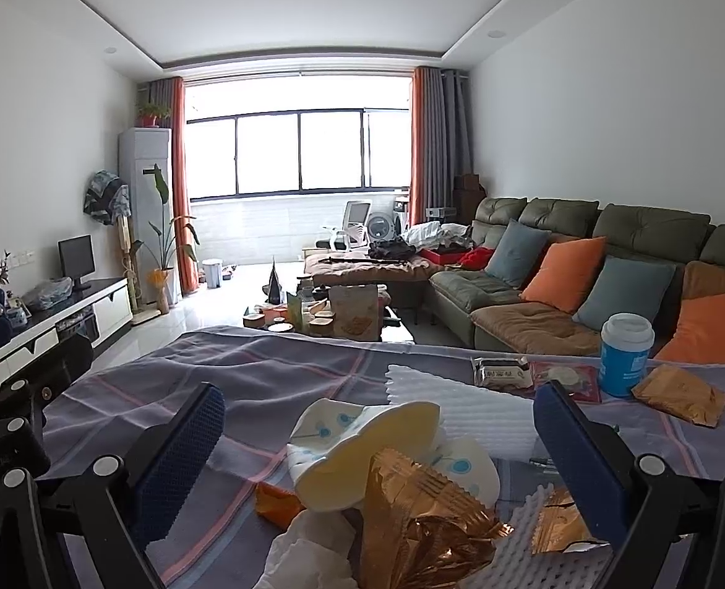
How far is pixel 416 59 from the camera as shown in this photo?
10.761 ft

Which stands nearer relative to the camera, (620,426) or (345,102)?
(620,426)

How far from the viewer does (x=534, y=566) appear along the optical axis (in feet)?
0.48

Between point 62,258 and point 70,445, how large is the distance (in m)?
2.65

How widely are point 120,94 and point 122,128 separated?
359 mm

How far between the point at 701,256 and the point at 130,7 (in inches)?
141.44

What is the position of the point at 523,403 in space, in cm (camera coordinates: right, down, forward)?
(10.4, 7.3, 22.6)

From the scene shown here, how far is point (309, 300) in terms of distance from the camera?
58.07 inches

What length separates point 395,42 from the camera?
9.987ft

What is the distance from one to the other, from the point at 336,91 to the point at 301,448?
4754mm

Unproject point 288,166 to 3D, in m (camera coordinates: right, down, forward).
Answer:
(-1.018, -1.727, 4.914)

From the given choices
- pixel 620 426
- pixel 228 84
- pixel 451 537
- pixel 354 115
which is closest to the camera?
pixel 451 537

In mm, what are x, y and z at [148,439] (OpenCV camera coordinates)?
(-51, 35, 75)

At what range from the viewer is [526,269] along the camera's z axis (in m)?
2.07

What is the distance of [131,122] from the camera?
10.367 feet

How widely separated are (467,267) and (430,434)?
2442mm

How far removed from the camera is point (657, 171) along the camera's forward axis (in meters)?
1.42

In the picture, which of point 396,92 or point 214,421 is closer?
point 214,421

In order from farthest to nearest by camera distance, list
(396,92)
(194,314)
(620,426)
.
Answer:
(396,92) → (194,314) → (620,426)

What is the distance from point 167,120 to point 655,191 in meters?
4.12

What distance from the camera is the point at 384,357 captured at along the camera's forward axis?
17.78 inches

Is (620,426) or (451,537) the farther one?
(620,426)

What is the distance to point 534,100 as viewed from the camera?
2.49 meters
